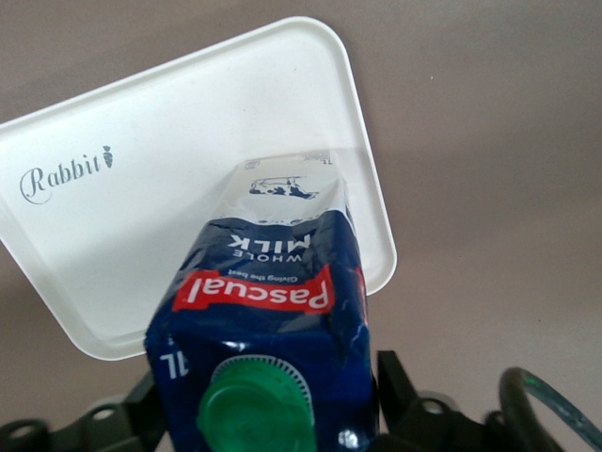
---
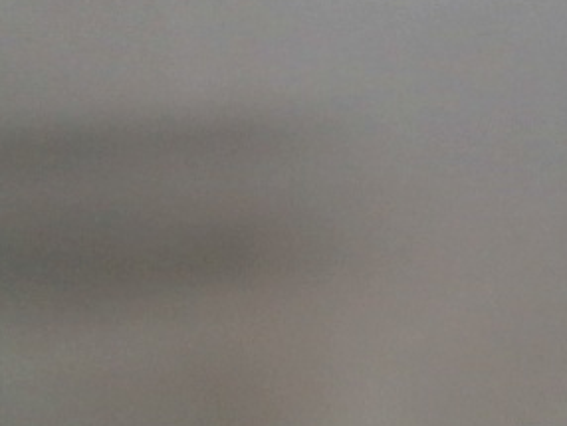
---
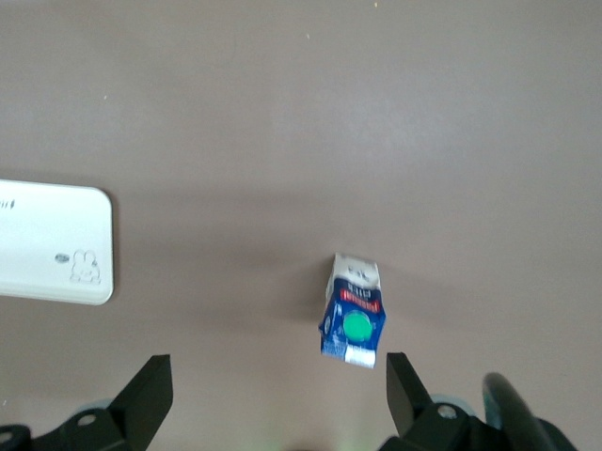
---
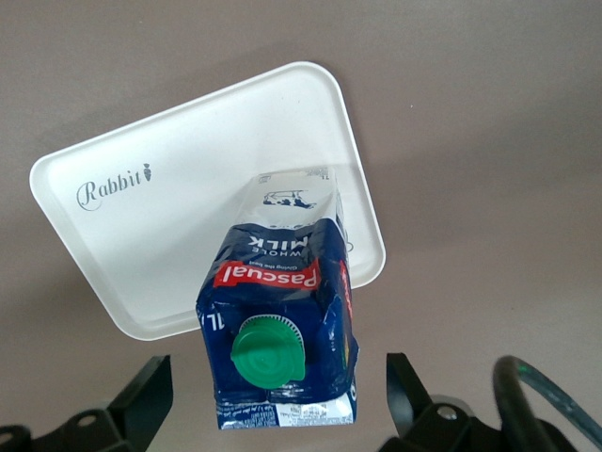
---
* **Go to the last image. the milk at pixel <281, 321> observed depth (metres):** 0.163
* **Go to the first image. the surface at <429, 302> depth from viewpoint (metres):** 0.331
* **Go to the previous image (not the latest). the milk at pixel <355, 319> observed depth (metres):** 0.455
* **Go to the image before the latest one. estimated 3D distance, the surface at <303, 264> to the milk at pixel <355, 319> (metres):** 0.216
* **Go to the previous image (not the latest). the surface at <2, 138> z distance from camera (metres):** 0.647
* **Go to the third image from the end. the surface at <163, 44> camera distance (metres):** 0.598
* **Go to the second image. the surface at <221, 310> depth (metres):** 0.657
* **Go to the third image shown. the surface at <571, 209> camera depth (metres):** 0.604
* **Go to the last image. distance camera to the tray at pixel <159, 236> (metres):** 0.369
